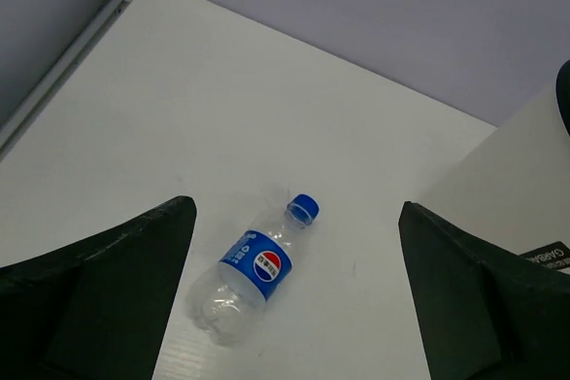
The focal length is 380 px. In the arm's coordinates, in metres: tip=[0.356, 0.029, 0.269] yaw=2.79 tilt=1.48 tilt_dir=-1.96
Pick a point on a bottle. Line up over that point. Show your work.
Bottle: at (231, 293)
Where the gripper would land: (209, 327)
Gap right in the image ≈ 0.016 m
Gap up in the image ≈ 0.032 m
Image right, in the arm's axes = (cos(yaw), sin(yaw)) = (cos(2.79), sin(2.79)) = (-0.939, 0.344)
Image up, in the arm's axes = (-sin(yaw), cos(yaw)) = (-0.344, -0.939)
Move = gap right × image right + gap up × image up = 0.016 × (-0.939, 0.344) + 0.032 × (-0.344, -0.939) = (-0.026, -0.025) m
Goal = tip + move = (0.356, 0.029) + (-0.026, -0.025) = (0.330, 0.004) m
Length of the move = √((-0.026)² + (-0.025)²) = 0.036 m
Lined up already (within 0.02 m)? 0.036 ≥ 0.02, so no
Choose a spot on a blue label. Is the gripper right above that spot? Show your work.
Blue label: at (257, 257)
Where the gripper would land: (209, 327)
Gap right in the image ≈ 0.027 m
Gap up in the image ≈ 0.049 m
Image right, in the arm's axes = (cos(yaw), sin(yaw)) = (cos(2.79), sin(2.79)) = (-0.939, 0.344)
Image up, in the arm's axes = (-sin(yaw), cos(yaw)) = (-0.344, -0.939)
Move = gap right × image right + gap up × image up = 0.027 × (-0.939, 0.344) + 0.049 × (-0.344, -0.939) = (-0.042, -0.037) m
Goal = tip + move = (0.356, 0.029) + (-0.042, -0.037) = (0.314, -0.008) m
Length of the move = √((-0.042)² + (-0.037)²) = 0.056 m
Lined up (within 0.02 m)? 0.056 ≥ 0.02, so no
